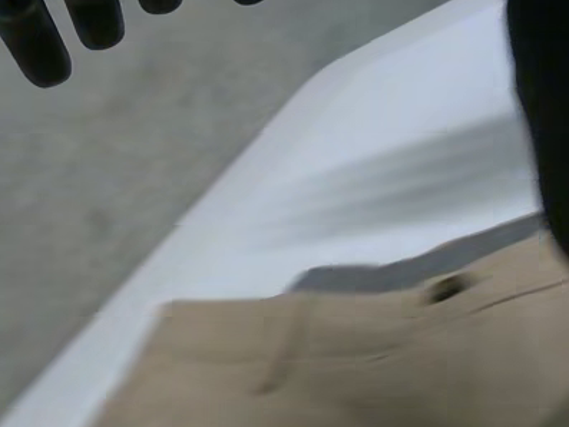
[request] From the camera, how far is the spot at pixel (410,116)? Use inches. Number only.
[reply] 18.4
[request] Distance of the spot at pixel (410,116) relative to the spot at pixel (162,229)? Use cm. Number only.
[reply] 36.1
